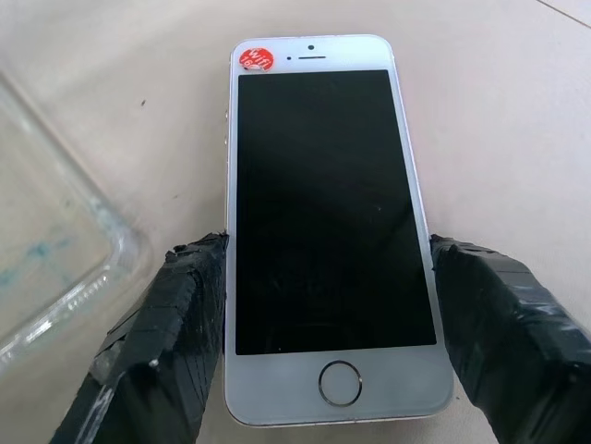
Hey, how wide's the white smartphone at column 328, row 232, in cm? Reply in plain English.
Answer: Looks like 5.3cm.
